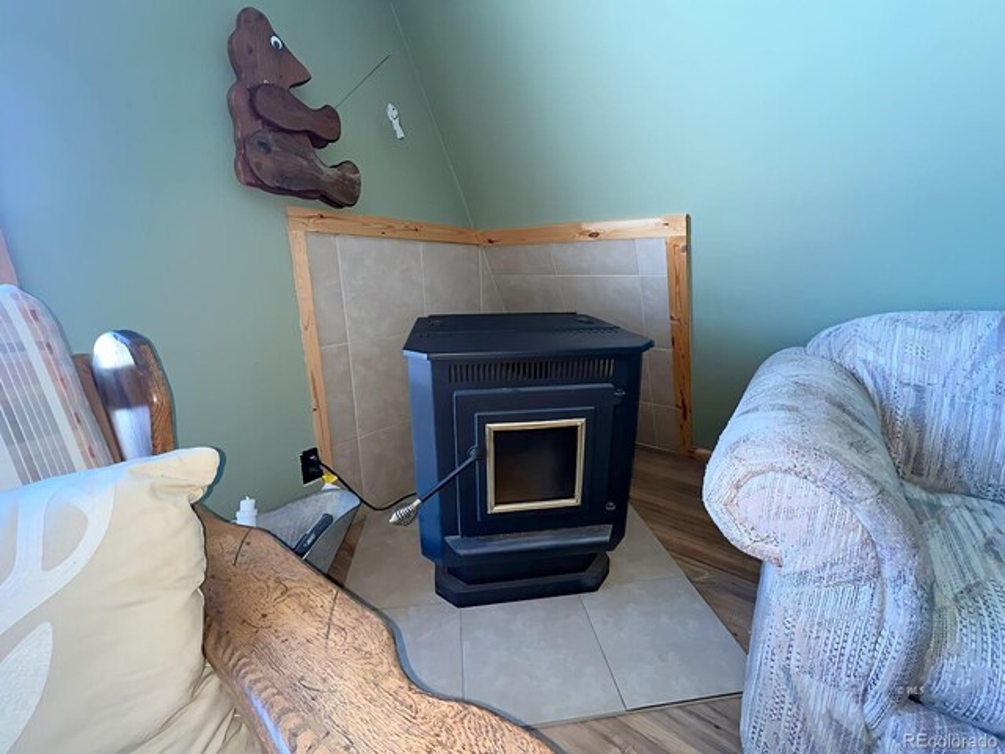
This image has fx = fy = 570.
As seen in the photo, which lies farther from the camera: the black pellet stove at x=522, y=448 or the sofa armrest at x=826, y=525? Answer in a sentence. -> Between the sofa armrest at x=826, y=525 and the black pellet stove at x=522, y=448, the one that lies farther from the camera is the black pellet stove.
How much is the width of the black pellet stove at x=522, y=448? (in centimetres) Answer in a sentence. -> The real-world width of the black pellet stove at x=522, y=448 is close to 55.7 centimetres.
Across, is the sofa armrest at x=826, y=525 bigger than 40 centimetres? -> No
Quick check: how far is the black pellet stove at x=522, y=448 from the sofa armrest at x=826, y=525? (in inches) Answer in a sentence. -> The actual distance between the black pellet stove at x=522, y=448 and the sofa armrest at x=826, y=525 is close to 28.0 inches.
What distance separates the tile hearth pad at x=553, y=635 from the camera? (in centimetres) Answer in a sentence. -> From the viewpoint of this photo, the tile hearth pad at x=553, y=635 is 146.1 centimetres away.
